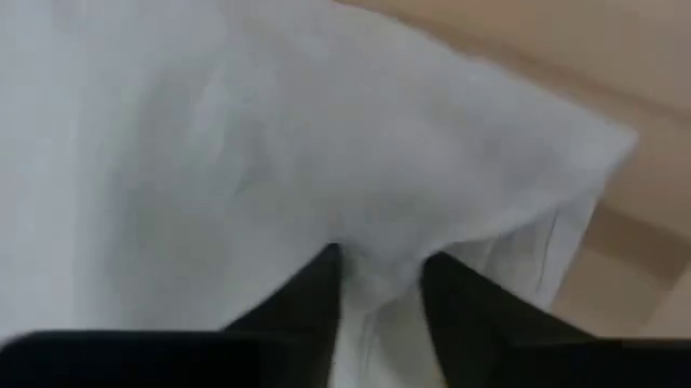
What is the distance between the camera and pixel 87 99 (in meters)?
0.147

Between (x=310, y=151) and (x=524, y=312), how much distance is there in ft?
0.264

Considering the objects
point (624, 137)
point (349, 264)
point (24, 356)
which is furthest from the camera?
point (349, 264)

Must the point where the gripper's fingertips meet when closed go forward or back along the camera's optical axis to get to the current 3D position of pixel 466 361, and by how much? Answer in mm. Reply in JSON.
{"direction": "back", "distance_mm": 39}

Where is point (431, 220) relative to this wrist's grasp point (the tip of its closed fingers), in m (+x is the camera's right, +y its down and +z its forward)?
(0.016, -0.011, 0.002)

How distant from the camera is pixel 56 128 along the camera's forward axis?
0.155m

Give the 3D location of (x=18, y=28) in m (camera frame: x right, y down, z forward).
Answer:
(-0.143, -0.073, 0.152)

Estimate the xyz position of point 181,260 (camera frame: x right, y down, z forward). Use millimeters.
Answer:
(-69, 27, 144)

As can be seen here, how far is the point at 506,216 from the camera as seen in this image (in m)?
0.105

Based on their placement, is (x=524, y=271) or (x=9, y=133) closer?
(x=524, y=271)

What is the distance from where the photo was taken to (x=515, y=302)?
6.6cm

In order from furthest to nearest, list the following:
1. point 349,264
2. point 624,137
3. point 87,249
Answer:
1. point 87,249
2. point 349,264
3. point 624,137

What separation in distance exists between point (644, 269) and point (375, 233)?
7.8 cm

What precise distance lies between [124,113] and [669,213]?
188 millimetres

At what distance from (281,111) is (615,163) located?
102 millimetres

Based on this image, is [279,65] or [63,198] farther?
[63,198]

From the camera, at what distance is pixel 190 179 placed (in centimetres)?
13.5

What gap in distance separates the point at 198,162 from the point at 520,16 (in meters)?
0.117

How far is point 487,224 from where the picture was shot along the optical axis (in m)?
0.107

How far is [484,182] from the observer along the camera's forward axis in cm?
10.5

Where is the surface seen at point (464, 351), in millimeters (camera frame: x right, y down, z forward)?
(24, 32, 71)

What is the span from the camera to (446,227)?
0.111 m

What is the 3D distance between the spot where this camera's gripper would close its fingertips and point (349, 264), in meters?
0.016

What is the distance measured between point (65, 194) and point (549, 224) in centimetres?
19.7

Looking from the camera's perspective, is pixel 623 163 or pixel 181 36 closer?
pixel 623 163

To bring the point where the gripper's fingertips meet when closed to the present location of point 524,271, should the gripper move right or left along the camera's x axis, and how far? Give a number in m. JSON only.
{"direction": "right", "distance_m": 0.044}

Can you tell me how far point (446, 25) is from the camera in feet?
0.339
